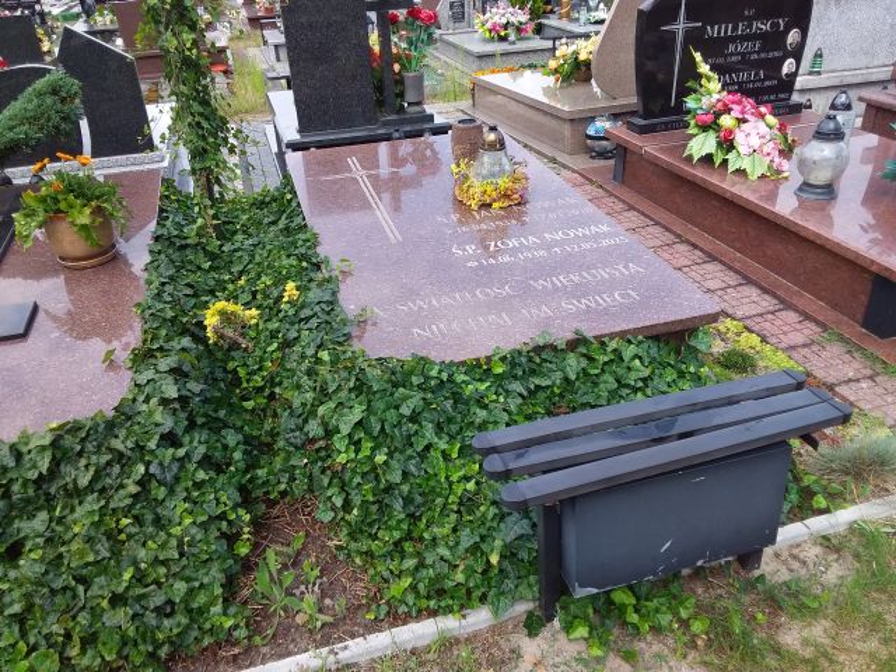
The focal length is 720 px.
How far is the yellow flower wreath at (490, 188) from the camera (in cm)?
323.7
